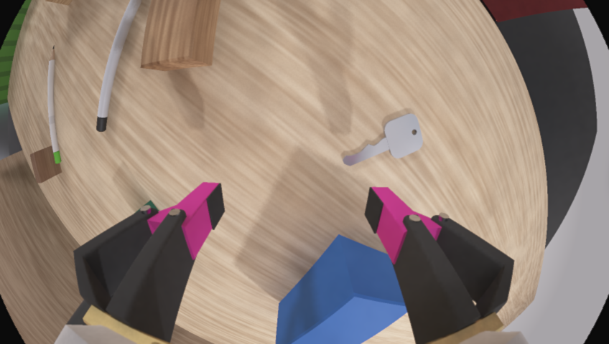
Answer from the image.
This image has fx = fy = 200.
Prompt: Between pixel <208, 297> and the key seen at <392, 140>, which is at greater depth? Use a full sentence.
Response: Measured from the camera, the farther of pixel <208, 297> and the key seen at <392, 140> is pixel <208, 297>.

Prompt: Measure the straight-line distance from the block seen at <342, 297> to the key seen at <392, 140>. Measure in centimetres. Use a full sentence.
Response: The distance of the block seen at <342, 297> from the key seen at <392, 140> is about 10.1 cm.

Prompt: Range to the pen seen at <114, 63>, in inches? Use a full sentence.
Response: The z-distance from the camera to the pen seen at <114, 63> is 3.6 in.

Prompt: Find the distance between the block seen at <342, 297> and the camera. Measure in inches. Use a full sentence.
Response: Measured from the camera, the block seen at <342, 297> is 3.9 in away.

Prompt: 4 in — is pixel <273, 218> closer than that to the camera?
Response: no

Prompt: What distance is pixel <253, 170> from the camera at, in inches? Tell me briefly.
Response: Looking through the camera, pixel <253, 170> is about 5.1 in away.

